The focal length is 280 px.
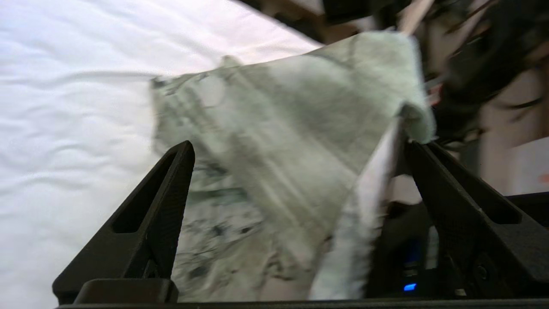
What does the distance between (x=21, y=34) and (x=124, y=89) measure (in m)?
0.182

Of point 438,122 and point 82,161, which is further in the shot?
point 438,122

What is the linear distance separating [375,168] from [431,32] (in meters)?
1.615

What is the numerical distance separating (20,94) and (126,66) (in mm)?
159

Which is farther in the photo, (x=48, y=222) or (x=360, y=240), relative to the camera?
(x=360, y=240)

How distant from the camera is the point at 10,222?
15.08 inches

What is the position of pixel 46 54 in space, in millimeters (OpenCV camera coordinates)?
(-377, -172, 453)

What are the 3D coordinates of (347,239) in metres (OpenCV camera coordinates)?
(0.130, 0.145, 0.502)

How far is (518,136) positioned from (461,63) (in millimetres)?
1485

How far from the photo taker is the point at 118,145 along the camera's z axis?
44.5cm

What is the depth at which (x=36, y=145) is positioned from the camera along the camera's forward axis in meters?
0.415

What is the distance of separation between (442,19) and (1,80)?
2171mm

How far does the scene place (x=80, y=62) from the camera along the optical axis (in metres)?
0.462

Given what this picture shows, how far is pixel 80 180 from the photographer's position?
1.374 ft

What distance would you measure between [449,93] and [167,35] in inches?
20.52

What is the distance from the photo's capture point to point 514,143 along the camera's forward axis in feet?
4.896

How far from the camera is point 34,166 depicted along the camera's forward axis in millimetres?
407

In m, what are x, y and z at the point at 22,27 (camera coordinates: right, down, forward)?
(-0.419, -0.217, 0.456)

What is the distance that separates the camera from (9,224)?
1.255 feet

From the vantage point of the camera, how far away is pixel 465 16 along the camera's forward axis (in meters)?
1.736
